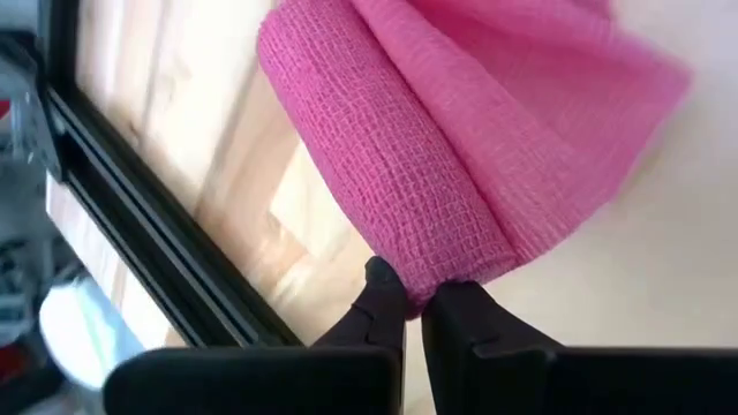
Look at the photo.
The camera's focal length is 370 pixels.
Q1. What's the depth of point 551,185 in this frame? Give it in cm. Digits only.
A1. 10.0

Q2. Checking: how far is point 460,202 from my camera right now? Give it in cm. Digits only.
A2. 9.8

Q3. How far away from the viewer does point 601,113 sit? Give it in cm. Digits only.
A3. 12.6

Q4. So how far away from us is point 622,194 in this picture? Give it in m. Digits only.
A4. 0.129

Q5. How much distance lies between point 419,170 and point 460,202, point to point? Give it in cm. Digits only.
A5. 1.4

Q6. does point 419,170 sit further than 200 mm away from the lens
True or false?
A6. false

